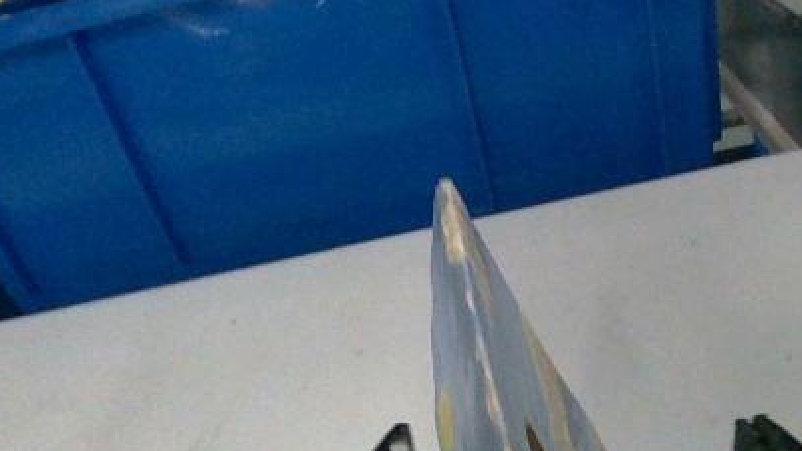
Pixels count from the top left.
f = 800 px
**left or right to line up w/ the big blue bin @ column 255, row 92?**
left

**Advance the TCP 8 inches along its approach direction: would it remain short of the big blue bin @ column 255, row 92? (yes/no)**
yes

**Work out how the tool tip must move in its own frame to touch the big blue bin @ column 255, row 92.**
5.4 inches left, then 2.5 inches down, then 13.3 inches forward

